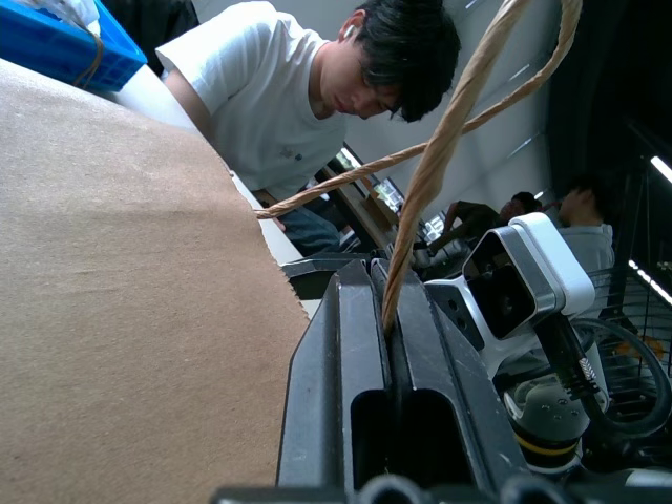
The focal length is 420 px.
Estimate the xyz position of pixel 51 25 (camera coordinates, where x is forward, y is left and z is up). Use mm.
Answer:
(340, 235, 186)

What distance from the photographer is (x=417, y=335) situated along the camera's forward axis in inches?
2.66

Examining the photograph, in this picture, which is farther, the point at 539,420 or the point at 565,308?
the point at 539,420

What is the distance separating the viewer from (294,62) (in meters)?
0.84

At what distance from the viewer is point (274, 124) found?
0.89 meters

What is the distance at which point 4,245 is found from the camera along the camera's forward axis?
121 mm

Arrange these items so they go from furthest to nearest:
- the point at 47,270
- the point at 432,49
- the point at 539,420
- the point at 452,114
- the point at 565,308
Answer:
1. the point at 432,49
2. the point at 539,420
3. the point at 565,308
4. the point at 47,270
5. the point at 452,114

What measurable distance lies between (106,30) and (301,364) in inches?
20.77

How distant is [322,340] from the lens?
0.07 meters

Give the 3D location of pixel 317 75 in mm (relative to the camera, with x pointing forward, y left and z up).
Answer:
(850, 37, 360)

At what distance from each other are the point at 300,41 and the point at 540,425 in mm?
807

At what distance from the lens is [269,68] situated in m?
0.81

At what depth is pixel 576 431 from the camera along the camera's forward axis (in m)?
0.29

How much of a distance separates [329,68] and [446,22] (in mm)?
235

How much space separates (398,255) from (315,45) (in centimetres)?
89.1

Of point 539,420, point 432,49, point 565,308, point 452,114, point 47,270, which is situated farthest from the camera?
point 432,49

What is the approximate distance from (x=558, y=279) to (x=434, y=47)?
0.64 meters

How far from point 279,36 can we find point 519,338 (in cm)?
79.0

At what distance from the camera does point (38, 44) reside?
1.138 feet

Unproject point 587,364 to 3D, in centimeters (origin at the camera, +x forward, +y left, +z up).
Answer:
(19.0, -11.7, -5.4)

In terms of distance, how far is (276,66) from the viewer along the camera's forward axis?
0.82 metres

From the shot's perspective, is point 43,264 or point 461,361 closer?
point 461,361
